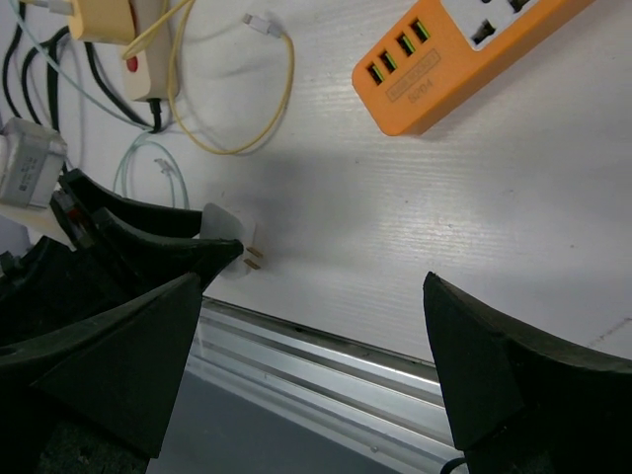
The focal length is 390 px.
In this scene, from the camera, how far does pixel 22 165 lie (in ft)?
0.68

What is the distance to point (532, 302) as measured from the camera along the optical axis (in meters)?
0.22

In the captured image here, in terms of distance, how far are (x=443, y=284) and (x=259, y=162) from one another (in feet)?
0.75

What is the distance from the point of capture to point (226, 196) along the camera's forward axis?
1.165ft

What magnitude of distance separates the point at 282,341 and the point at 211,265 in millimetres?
97

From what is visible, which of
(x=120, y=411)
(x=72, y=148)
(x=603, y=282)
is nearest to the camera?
(x=120, y=411)

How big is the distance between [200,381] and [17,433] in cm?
41.9

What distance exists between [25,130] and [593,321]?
32.4 cm

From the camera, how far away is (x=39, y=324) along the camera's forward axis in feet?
0.82

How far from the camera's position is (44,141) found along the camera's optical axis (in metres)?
0.21

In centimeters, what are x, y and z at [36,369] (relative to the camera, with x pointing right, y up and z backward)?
(-4.9, -2.3, -6.5)

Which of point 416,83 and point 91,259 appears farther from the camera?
point 91,259

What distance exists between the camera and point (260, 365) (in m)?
0.38

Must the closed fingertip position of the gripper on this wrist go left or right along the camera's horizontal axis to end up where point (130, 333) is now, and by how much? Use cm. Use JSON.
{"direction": "left", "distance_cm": 4.3}

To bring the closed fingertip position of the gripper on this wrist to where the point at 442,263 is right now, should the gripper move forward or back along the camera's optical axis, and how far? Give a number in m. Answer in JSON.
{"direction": "forward", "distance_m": 0.097}

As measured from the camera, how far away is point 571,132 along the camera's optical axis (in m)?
0.19

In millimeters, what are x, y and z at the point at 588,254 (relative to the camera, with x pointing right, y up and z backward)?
(137, -10, -199)

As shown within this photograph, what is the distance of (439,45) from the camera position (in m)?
0.19

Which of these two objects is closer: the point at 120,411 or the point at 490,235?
the point at 120,411

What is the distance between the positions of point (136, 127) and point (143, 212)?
0.491 feet

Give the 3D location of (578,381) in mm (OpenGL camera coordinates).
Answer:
(38, -22, -57)

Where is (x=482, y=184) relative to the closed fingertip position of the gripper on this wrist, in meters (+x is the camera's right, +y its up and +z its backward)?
(0.096, 0.048, -0.073)

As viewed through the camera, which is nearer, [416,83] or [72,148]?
[416,83]

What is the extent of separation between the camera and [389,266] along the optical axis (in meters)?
0.27

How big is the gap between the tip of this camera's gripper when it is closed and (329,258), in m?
0.15

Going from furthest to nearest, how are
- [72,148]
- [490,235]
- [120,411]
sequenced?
[72,148] > [490,235] > [120,411]

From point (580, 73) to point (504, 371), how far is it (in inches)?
6.73
